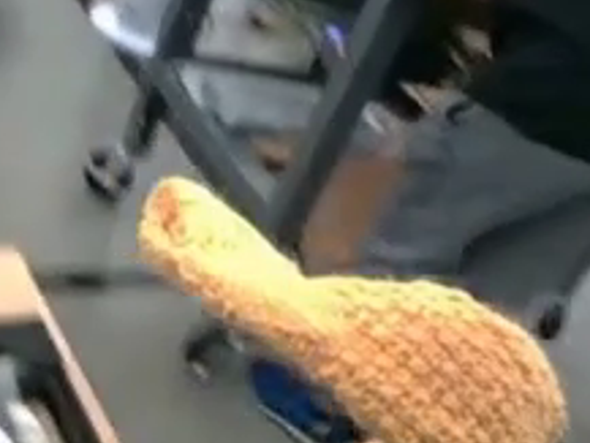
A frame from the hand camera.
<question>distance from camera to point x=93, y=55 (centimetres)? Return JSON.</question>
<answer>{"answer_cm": 285.2}</answer>
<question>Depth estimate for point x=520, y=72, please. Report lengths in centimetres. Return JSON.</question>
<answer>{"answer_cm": 138.9}</answer>
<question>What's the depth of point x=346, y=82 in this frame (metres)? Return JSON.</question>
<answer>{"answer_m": 1.627}</answer>
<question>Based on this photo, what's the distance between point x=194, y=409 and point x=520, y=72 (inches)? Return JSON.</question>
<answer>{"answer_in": 36.8}</answer>
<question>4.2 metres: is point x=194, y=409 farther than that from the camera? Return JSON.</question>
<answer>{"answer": false}</answer>
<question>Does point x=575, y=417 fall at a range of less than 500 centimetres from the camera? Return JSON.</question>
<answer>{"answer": true}</answer>
